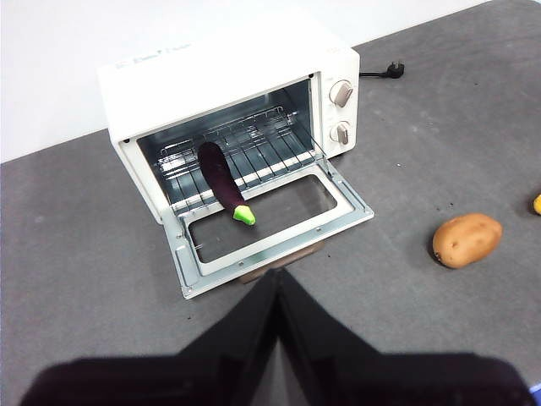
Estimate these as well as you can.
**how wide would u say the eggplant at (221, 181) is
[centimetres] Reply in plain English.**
The estimated width of the eggplant at (221, 181) is 3.4 centimetres.

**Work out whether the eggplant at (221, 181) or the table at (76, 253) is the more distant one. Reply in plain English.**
For the eggplant at (221, 181) versus the table at (76, 253), the deeper object is the table.

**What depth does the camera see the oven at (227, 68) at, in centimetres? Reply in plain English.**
The z-distance from the camera to the oven at (227, 68) is 56.6 centimetres.

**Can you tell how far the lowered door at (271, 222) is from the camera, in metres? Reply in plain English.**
The lowered door at (271, 222) appears at a camera distance of 0.627 metres.

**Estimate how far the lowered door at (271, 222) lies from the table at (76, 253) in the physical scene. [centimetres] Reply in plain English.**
Between the table at (76, 253) and the lowered door at (271, 222), the distance is 32.6 centimetres.

